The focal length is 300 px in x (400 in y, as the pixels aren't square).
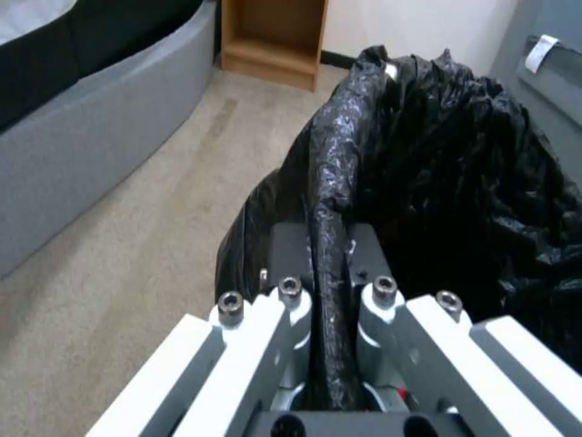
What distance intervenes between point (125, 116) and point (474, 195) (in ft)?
2.282

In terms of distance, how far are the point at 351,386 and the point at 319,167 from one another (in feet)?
0.199

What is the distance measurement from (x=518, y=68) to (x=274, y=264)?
1452 mm

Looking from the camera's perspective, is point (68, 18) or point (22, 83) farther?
point (68, 18)

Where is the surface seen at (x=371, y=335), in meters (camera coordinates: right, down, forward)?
(0.023, 0.025, 0.085)

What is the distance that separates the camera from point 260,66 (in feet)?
3.969

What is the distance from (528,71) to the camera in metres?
1.100

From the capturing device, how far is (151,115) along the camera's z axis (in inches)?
29.29

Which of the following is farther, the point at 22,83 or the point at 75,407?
the point at 22,83

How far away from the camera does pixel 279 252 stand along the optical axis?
0.104 meters

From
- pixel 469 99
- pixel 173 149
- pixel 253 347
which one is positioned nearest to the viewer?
pixel 253 347

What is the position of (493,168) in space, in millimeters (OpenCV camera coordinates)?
(132, -24, 193)

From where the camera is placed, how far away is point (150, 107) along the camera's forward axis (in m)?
0.731

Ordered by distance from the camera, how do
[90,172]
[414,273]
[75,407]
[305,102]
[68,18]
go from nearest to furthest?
[414,273], [75,407], [68,18], [90,172], [305,102]

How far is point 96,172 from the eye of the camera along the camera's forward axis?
24.24 inches

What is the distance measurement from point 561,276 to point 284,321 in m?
0.215

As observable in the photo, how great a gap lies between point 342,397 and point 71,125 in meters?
0.640

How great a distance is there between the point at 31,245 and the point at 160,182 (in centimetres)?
26.5

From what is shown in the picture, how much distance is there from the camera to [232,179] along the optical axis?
2.529 ft

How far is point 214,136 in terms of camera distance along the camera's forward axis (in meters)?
0.890

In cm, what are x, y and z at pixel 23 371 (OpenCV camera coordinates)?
(-37.7, 16.1, 41.2)

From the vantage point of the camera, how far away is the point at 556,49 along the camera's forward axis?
993mm
